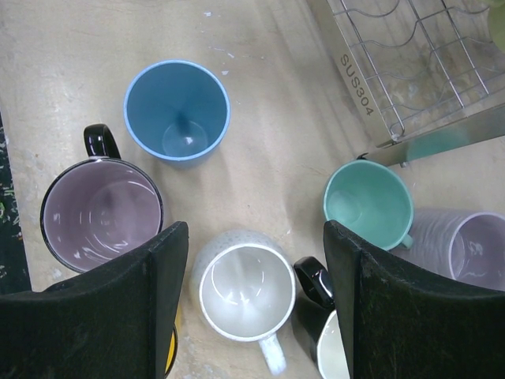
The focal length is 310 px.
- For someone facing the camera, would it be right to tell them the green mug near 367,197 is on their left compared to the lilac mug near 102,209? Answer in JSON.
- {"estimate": "yes"}
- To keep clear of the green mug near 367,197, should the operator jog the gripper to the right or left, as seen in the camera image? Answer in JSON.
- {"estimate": "left"}
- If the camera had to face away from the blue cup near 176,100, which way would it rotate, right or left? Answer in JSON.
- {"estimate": "right"}
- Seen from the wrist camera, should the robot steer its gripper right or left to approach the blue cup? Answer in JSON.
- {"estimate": "left"}
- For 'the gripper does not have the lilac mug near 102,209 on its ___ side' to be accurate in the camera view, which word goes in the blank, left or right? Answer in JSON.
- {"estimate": "right"}
